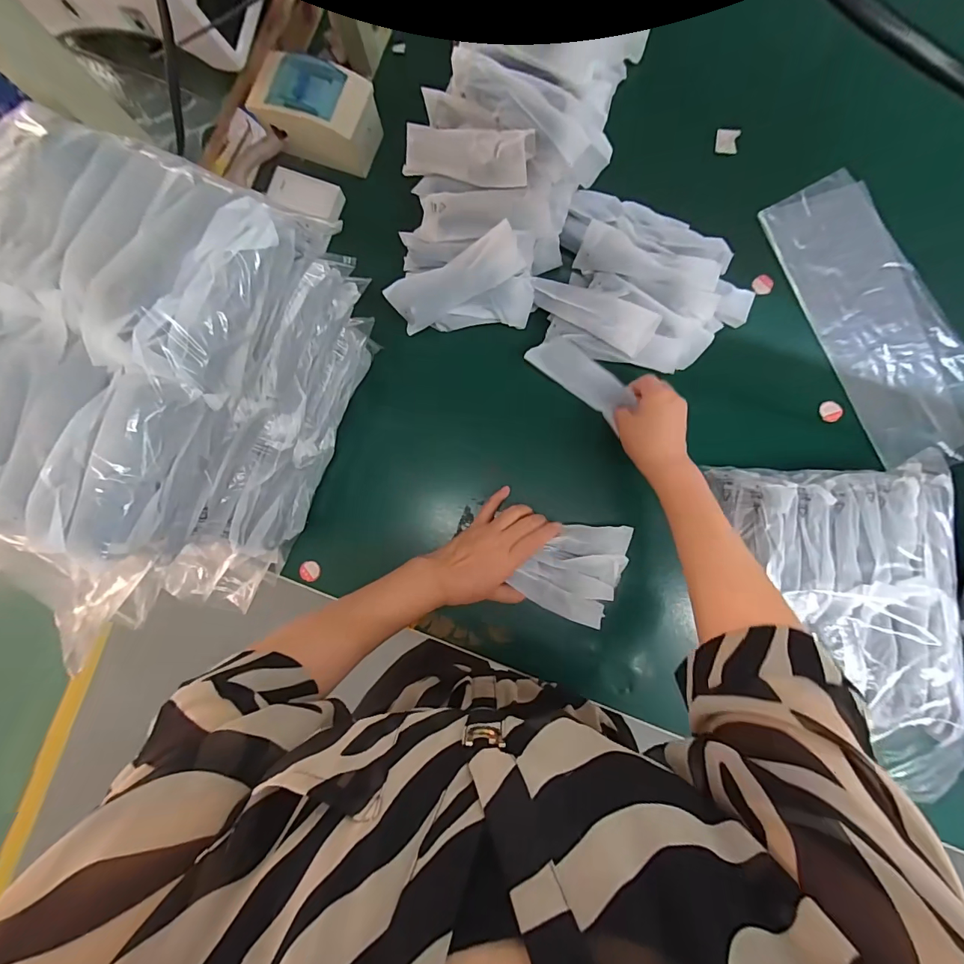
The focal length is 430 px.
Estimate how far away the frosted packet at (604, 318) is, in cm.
48.5
